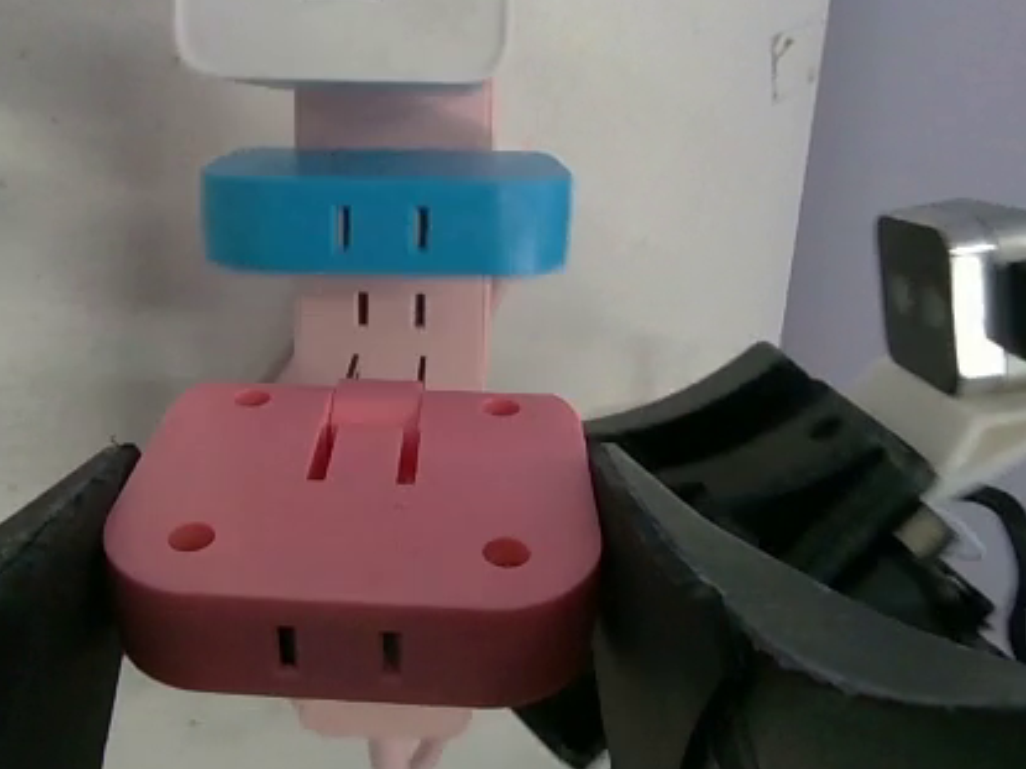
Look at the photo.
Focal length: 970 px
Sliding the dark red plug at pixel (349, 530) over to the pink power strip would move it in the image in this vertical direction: up.
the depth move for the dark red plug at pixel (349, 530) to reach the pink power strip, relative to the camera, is farther
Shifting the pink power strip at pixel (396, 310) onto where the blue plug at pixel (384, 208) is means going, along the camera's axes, 0.1 cm to the left, 1.6 cm up and 2.4 cm back.
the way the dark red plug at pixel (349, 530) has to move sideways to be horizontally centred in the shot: right.
